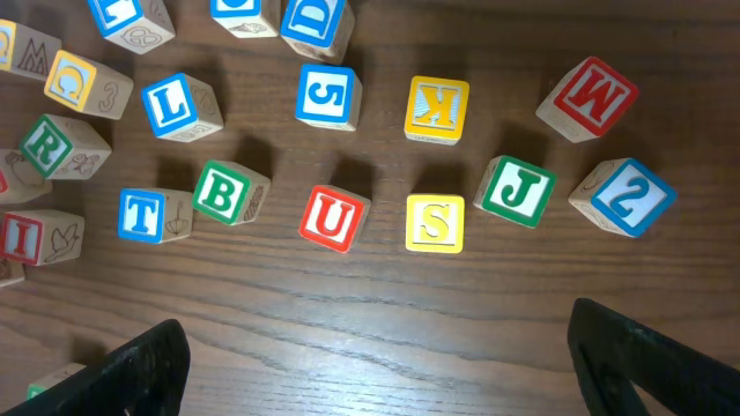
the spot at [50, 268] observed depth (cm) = 27.1
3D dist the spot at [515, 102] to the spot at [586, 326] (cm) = 16.1
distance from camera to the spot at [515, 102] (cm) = 21.7
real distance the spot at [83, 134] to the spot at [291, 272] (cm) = 16.5
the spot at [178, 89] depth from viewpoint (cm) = 21.6
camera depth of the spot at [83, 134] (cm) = 24.5
